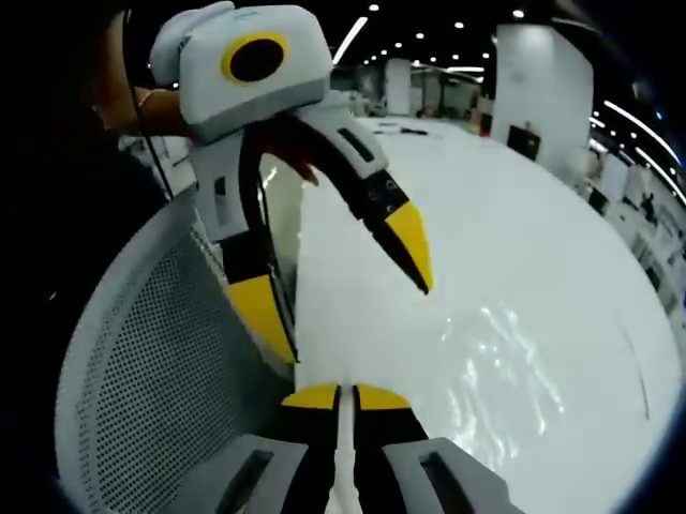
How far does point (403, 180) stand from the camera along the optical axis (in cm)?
48.1

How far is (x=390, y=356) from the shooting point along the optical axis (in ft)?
0.68

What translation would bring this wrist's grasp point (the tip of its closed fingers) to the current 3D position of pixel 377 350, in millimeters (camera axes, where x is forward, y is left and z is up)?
(85, -22, -20)

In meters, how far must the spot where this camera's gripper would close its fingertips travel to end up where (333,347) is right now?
0.09

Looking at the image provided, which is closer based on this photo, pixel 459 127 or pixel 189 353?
pixel 189 353

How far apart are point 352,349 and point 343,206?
273 millimetres

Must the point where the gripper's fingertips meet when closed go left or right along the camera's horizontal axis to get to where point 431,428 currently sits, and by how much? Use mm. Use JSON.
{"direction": "right", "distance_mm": 65}

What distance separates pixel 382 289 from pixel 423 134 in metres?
0.99

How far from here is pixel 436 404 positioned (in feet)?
0.55

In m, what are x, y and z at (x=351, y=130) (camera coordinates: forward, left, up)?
(0.106, -0.004, 0.079)

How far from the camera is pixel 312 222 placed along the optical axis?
0.37 meters

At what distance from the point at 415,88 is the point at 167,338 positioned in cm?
581.2

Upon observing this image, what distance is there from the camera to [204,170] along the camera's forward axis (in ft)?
0.31

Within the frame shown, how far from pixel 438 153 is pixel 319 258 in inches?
25.59

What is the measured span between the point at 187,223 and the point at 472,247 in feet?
1.24

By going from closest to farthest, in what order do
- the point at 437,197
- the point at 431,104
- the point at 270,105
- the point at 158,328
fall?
the point at 270,105 < the point at 158,328 < the point at 437,197 < the point at 431,104

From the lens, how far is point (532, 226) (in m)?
0.36

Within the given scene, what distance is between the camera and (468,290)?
0.26 m

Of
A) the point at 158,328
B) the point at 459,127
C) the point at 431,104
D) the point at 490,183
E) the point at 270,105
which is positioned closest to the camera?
the point at 270,105

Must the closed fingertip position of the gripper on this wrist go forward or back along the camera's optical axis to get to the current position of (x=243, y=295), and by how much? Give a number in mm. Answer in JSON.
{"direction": "back", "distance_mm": 22}

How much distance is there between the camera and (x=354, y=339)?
0.22m

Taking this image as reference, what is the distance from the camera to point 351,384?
7.47 inches

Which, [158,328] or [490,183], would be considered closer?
[158,328]

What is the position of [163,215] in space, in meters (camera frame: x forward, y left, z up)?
(0.152, 0.163, 0.053)

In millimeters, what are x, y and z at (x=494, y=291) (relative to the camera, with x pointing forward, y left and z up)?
(251, -199, -24)

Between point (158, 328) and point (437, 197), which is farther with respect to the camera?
point (437, 197)

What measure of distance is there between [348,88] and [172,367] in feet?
19.23
